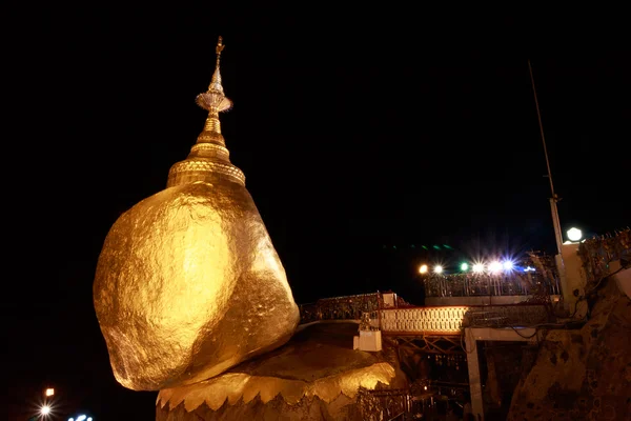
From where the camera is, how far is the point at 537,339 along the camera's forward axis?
32.1ft

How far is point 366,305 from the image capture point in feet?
53.2

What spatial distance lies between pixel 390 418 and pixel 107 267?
8.55 m

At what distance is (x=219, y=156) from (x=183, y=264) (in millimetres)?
4731

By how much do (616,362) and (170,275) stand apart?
10809 mm

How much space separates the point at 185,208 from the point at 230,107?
6056 mm

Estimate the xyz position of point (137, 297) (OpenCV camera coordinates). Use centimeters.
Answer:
(-467, 227, 899)

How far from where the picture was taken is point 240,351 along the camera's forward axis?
10.1 meters

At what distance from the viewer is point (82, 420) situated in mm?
20578

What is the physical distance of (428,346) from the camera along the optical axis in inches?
491

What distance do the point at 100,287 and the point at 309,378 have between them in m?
6.53

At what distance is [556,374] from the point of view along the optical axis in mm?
8734

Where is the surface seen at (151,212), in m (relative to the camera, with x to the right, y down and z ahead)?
(-4.64, 0.04, 9.74)

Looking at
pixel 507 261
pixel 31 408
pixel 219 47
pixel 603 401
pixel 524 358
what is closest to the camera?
pixel 603 401

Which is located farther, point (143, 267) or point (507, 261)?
point (507, 261)

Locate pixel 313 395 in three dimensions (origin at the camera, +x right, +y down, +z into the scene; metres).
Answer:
(-0.04, 5.24, 9.75)

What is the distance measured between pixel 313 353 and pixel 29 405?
20.6m

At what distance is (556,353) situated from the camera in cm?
908

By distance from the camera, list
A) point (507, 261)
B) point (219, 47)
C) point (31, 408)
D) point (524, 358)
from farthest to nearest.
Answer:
point (31, 408) → point (507, 261) → point (219, 47) → point (524, 358)

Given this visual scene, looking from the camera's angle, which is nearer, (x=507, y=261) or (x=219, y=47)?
(x=219, y=47)

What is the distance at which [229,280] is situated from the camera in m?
9.57

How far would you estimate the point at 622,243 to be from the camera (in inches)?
349
